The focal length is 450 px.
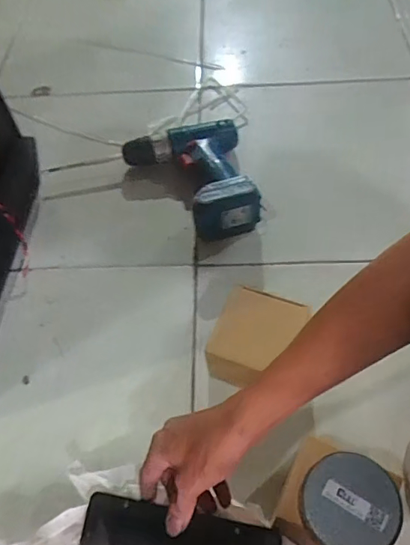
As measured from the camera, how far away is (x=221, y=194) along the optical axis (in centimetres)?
60.1

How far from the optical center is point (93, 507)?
0.433 m

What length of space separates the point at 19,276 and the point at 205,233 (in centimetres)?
26.4

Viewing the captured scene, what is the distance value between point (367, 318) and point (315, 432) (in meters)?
0.223

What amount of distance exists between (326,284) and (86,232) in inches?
13.74

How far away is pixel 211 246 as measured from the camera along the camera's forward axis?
0.640m

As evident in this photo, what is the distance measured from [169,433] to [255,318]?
16.2 cm

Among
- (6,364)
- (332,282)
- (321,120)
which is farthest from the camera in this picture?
(321,120)

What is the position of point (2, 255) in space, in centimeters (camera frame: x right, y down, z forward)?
(-27.8, -2.3, 63.3)

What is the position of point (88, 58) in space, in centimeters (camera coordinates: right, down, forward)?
(-23.4, -42.8, 94.1)

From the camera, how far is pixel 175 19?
3.327 feet

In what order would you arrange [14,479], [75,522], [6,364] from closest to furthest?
[75,522]
[14,479]
[6,364]

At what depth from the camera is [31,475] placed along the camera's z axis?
486 mm

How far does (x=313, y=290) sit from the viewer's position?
2.025 ft

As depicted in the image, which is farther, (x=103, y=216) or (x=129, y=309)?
(x=103, y=216)

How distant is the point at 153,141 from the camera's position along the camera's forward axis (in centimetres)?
71.0

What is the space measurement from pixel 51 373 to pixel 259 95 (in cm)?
60.1

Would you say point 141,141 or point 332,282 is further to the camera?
point 141,141

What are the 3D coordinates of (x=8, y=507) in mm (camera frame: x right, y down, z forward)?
(-206, 247, 468)

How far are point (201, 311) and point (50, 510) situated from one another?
0.919 feet

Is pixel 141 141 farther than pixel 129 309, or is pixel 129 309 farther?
pixel 141 141

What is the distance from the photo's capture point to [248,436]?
0.360m

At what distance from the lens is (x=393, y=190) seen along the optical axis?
0.743 m
